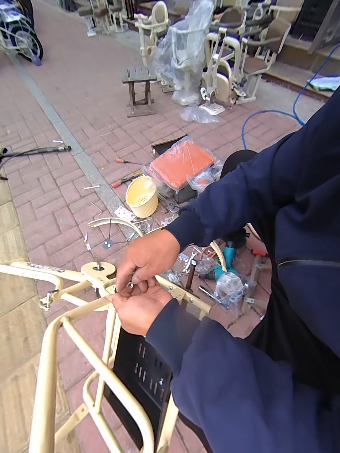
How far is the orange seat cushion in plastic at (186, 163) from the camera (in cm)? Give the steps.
Edge pixels: (159, 179), (202, 147)
True size ≈ 31.3 cm
Apparent size = √((202 − 159)² + (179 − 147)²) = 54 px
Focal length ≈ 160 px
Depth = focal length × true size / apparent size = 160 × 31.3 / 54 = 92.7 cm
